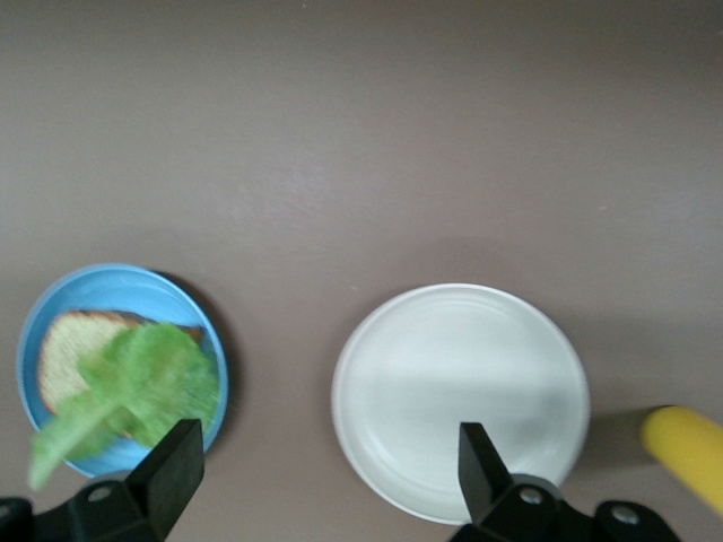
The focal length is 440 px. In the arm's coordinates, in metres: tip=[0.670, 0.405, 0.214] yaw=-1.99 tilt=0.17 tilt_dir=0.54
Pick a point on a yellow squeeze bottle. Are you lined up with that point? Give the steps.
Yellow squeeze bottle: at (681, 437)
Going straight down, the gripper lands at: (383, 341)
Offset right in the picture: about 0.220 m
Offset up in the picture: about -0.067 m
Picture right, in the arm's axes = (cos(yaw), sin(yaw)) = (cos(-1.99), sin(-1.99)) = (-0.407, -0.913)
Picture up, in the arm's axes = (-sin(yaw), cos(yaw)) = (0.913, -0.407)
Move = offset right * picture right + offset up * picture up = 0.220 * (-0.407, -0.913) + (-0.067) * (0.913, -0.407) = (-0.151, -0.174) m
Target = tip + move = (0.670, 0.405) + (-0.151, -0.174) = (0.519, 0.231) m
Distance to move = sqrt((-0.151)^2 + (-0.174)^2) = 0.230 m
Lined up (within 0.02 m)? 0.230 >= 0.02, so no
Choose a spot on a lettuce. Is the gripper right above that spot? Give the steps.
Lettuce: at (151, 378)
Going straight down, the gripper lands at: (383, 341)
Offset right in the picture: about -0.189 m
Offset up in the picture: about -0.030 m
Picture right, in the arm's axes = (cos(yaw), sin(yaw)) = (cos(-1.99), sin(-1.99)) = (-0.407, -0.913)
Picture up, in the arm's axes = (-sin(yaw), cos(yaw)) = (0.913, -0.407)
Move = offset right * picture right + offset up * picture up = -0.189 * (-0.407, -0.913) + (-0.030) * (0.913, -0.407) = (0.050, 0.185) m
Target = tip + move = (0.670, 0.405) + (0.050, 0.185) = (0.720, 0.590) m
Distance to move = sqrt(0.050^2 + 0.185^2) = 0.192 m
Lined up (within 0.02 m)? 0.192 >= 0.02, so no
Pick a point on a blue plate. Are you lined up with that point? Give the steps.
Blue plate: at (106, 287)
Going straight down, the gripper lands at: (383, 341)
Offset right in the picture: about -0.247 m
Offset up in the picture: about 0.045 m
Picture right, in the arm's axes = (cos(yaw), sin(yaw)) = (cos(-1.99), sin(-1.99)) = (-0.407, -0.913)
Picture up, in the arm's axes = (-sin(yaw), cos(yaw)) = (0.913, -0.407)
Move = offset right * picture right + offset up * picture up = -0.247 * (-0.407, -0.913) + 0.045 * (0.913, -0.407) = (0.142, 0.207) m
Target = tip + move = (0.670, 0.405) + (0.142, 0.207) = (0.812, 0.612) m
Distance to move = sqrt(0.142^2 + 0.207^2) = 0.251 m
Lined up (within 0.02 m)? 0.251 >= 0.02, so no
